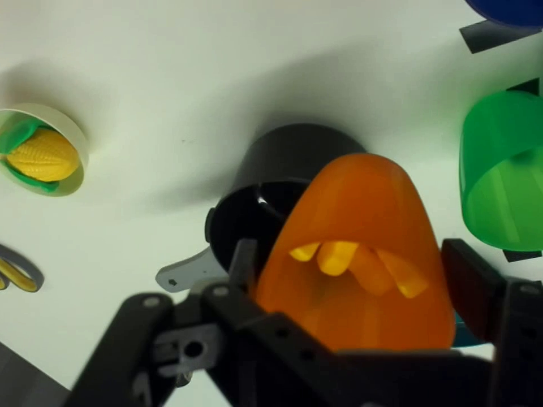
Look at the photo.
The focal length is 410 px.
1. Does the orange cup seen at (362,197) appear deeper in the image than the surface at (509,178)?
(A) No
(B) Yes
A
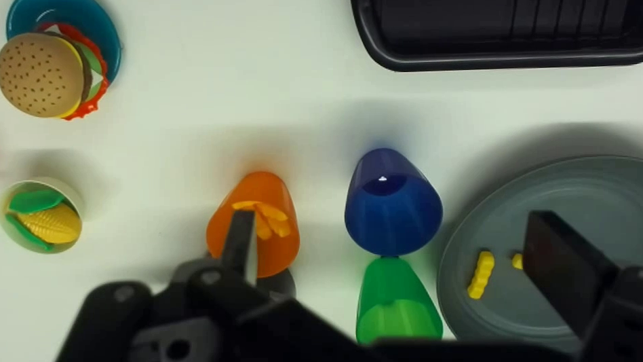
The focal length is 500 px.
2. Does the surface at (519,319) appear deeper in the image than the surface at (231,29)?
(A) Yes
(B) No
A
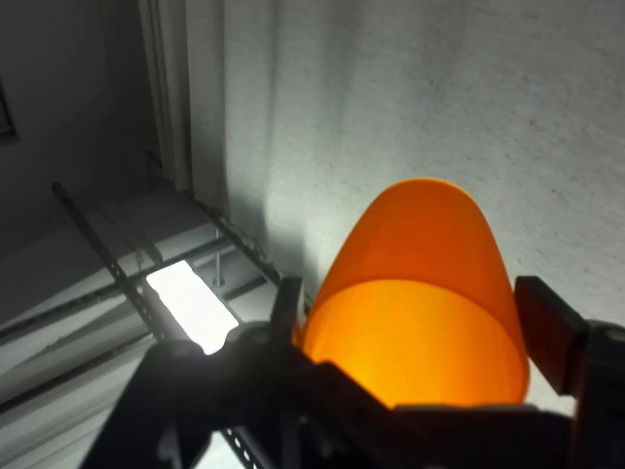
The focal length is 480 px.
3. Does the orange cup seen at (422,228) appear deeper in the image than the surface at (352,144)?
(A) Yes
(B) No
B
